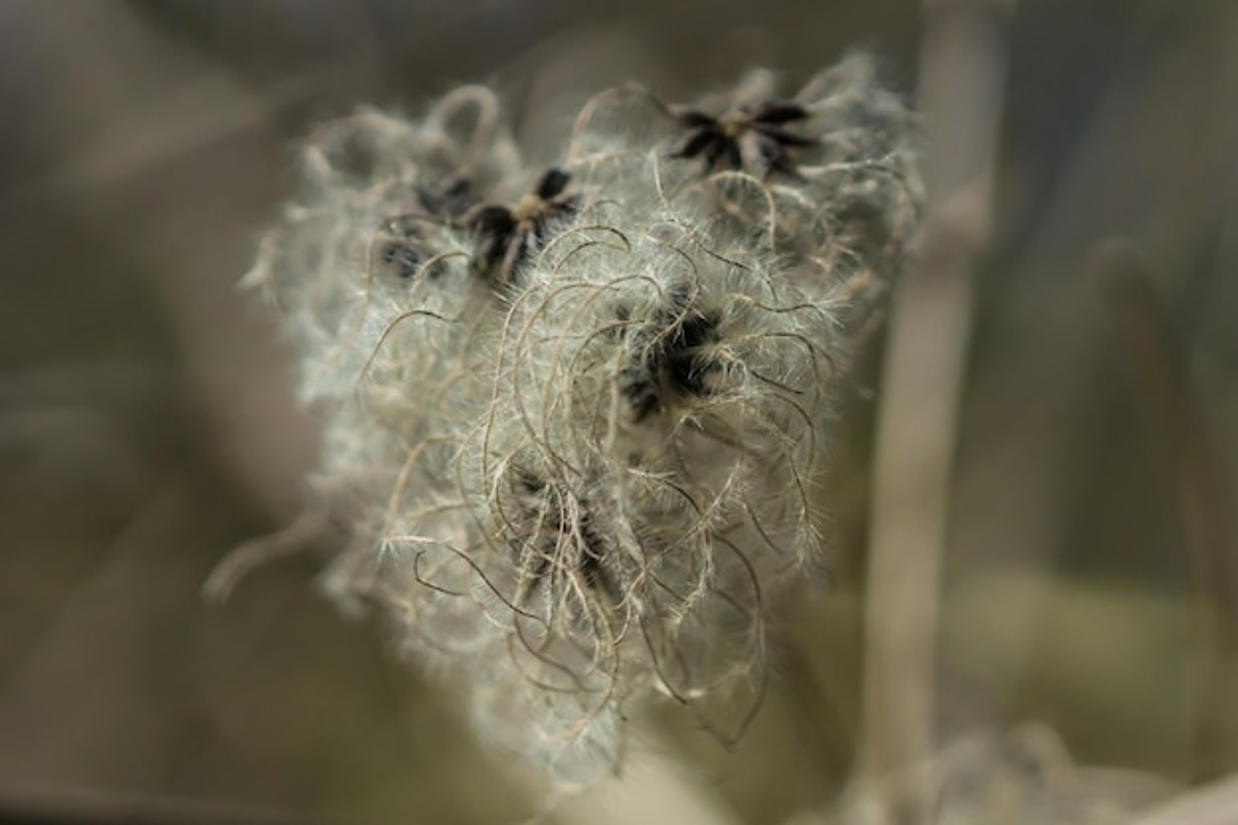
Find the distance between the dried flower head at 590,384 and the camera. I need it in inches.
Roughly 4.4in.

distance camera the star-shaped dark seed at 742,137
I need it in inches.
Roughly 4.7in.

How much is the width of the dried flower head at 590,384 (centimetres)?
Roughly 4.7cm.

